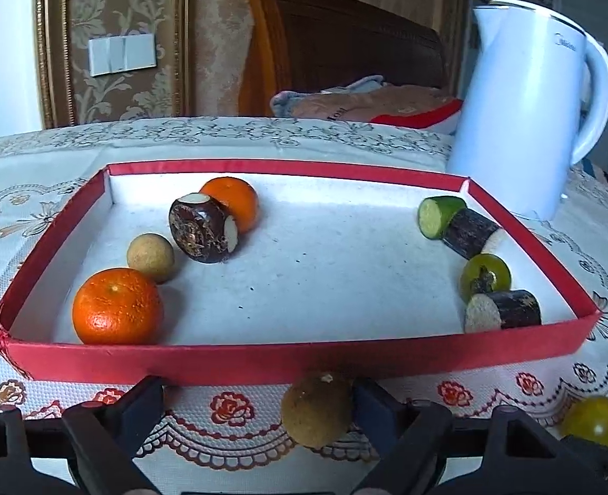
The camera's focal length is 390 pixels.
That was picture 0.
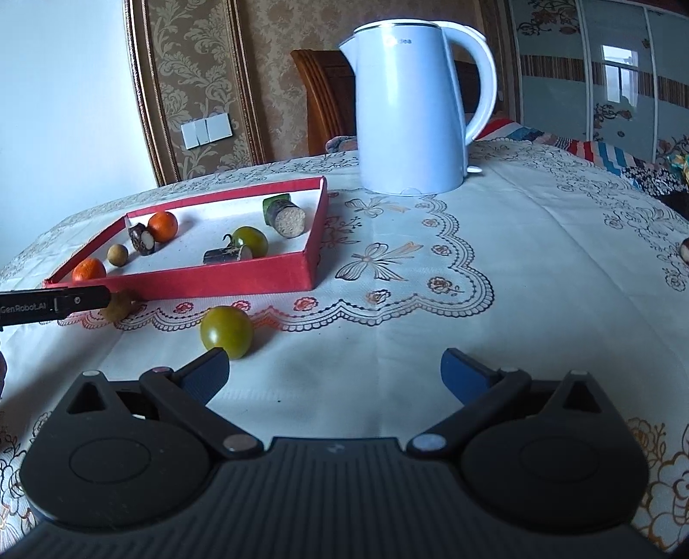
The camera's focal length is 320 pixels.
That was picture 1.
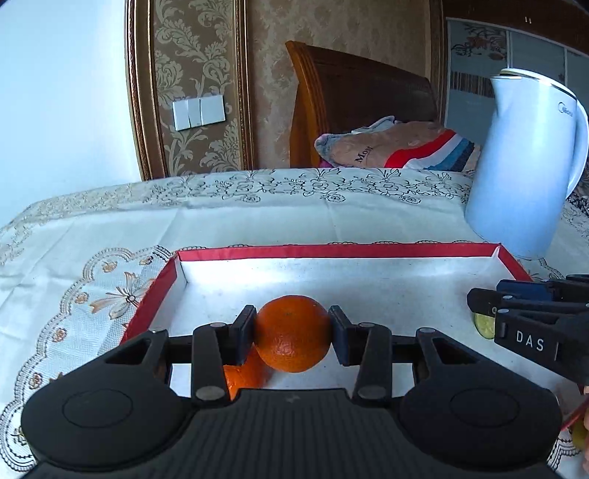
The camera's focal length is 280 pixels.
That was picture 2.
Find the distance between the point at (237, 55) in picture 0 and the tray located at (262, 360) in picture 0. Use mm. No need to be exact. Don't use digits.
one thousand one hundred ninety-nine millimetres

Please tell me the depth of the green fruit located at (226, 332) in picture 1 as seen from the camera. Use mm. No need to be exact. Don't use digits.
one hundred seventy-seven millimetres

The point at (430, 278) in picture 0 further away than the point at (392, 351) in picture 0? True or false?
true

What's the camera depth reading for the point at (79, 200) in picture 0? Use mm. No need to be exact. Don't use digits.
two hundred thirty-four millimetres

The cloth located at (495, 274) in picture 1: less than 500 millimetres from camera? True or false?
true

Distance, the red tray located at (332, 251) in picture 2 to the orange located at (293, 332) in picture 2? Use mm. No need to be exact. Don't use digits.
one hundred eighteen millimetres

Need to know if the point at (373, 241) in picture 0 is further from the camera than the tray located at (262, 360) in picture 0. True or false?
true

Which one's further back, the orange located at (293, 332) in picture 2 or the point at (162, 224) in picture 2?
the point at (162, 224) in picture 2

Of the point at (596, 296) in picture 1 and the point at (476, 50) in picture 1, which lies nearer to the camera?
the point at (596, 296) in picture 1

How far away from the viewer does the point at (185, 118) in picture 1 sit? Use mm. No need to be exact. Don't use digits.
eight hundred seventy-eight millimetres

